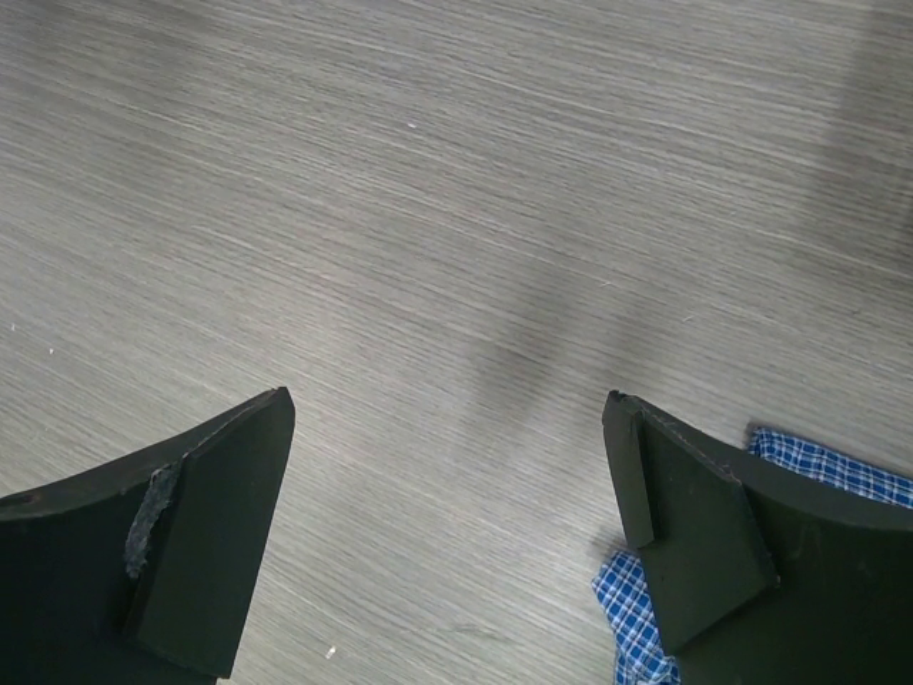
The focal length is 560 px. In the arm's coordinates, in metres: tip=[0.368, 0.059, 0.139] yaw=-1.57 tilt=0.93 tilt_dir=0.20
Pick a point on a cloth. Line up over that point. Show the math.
Cloth: pixel (619, 585)
Going straight down, the gripper lands at: (517, 386)
Offset right in the image ≈ 0.047 m
Offset up in the image ≈ -0.082 m
Image right, in the arm's axes = (cos(yaw), sin(yaw)) = (cos(-1.57), sin(-1.57)) = (0.001, -1.000)
Image up, in the arm's axes = (-sin(yaw), cos(yaw)) = (1.000, 0.001)
Move = offset right * image right + offset up * image up = 0.047 * (0.001, -1.000) + (-0.082) * (1.000, 0.001) = (-0.082, -0.047) m
Goal = tip + move = (0.368, 0.059) + (-0.082, -0.047) = (0.286, 0.012) m
Length of the move = sqrt((-0.082)^2 + (-0.047)^2) = 0.095 m
Lined up already (within 0.02 m)? 0.095 >= 0.02, so no
